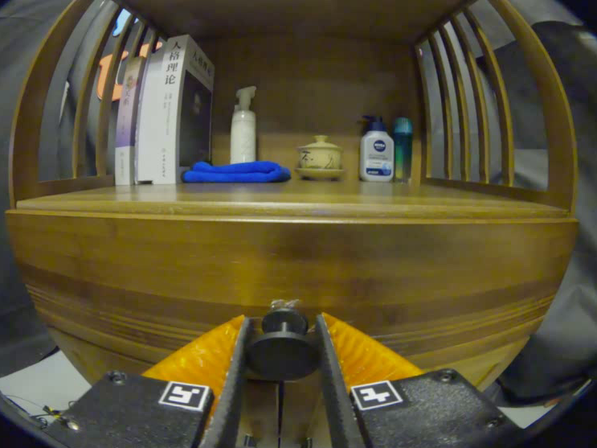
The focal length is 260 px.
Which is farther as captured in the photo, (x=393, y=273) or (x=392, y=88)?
(x=392, y=88)

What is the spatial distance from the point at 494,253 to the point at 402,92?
17.63 inches

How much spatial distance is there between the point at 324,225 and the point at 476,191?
292 millimetres

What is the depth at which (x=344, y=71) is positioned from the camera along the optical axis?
432mm

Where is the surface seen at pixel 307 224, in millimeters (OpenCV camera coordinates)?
(5, 0, 138)

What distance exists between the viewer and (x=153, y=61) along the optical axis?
0.898 feet

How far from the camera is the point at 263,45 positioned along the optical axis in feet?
1.355

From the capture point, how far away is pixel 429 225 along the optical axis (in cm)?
13.7

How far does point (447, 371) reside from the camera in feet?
0.220

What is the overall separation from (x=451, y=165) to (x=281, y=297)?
0.380 metres

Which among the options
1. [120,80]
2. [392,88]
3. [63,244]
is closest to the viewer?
[63,244]

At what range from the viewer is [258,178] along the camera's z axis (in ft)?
1.085

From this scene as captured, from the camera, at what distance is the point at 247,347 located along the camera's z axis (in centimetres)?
10.8

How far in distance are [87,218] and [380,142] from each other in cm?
44.1

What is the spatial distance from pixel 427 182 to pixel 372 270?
386mm

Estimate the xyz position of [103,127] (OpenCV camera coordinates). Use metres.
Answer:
(-0.273, -0.157, 0.271)

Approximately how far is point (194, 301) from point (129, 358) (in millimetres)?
106

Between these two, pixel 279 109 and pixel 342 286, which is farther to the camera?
pixel 279 109

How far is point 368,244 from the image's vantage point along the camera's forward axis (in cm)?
14.0

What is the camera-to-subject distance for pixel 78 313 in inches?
5.91

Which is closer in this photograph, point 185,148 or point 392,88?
point 185,148

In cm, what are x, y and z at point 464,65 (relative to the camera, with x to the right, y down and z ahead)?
(26.7, -28.4, 27.4)

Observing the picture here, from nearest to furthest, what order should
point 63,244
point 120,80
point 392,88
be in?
1. point 63,244
2. point 120,80
3. point 392,88
